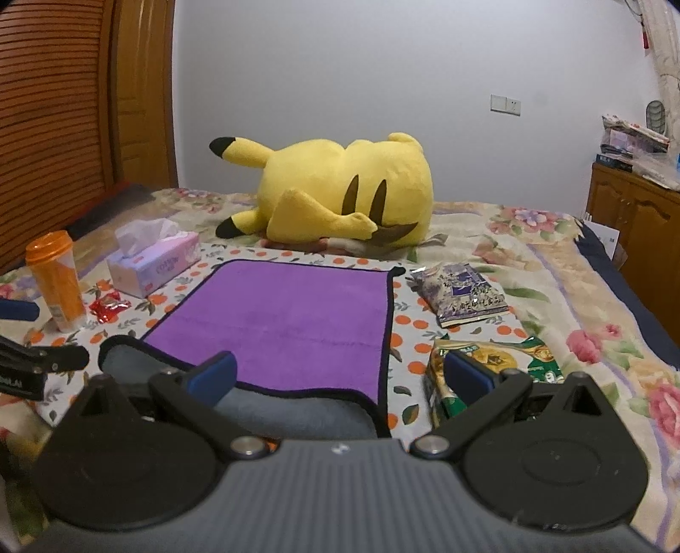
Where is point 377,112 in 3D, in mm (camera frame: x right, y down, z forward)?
(184, -875, 1496)

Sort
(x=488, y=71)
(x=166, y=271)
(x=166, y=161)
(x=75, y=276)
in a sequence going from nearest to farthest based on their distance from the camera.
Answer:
(x=75, y=276) < (x=166, y=271) < (x=488, y=71) < (x=166, y=161)

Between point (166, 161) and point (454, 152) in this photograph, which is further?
point (166, 161)

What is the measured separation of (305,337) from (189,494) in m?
0.329

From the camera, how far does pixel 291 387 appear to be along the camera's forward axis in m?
0.295

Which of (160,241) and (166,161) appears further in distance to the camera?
(166,161)

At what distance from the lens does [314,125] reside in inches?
62.60

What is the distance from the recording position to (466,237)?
728mm

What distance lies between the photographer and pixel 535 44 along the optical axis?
1.096 meters

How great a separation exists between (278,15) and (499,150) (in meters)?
1.460

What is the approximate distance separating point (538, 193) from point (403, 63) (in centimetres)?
102.3

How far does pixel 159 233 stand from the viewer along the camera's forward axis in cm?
48.3

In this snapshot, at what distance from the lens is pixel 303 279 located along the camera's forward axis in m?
0.495

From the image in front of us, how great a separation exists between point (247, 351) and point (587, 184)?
1.950 meters

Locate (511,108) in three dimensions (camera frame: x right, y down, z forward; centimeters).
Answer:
(89.6, -90.2, 131.4)

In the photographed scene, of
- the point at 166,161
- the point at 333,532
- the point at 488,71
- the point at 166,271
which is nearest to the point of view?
the point at 333,532

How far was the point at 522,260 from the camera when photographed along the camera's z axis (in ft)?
2.073

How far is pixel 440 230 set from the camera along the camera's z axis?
751 millimetres

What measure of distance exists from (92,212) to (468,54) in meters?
1.790

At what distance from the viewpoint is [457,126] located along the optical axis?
1.440 meters

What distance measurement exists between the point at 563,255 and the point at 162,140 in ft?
6.950

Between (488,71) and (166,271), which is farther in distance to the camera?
(488,71)

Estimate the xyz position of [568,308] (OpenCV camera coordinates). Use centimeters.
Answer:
(40.4, 5.2, 45.4)
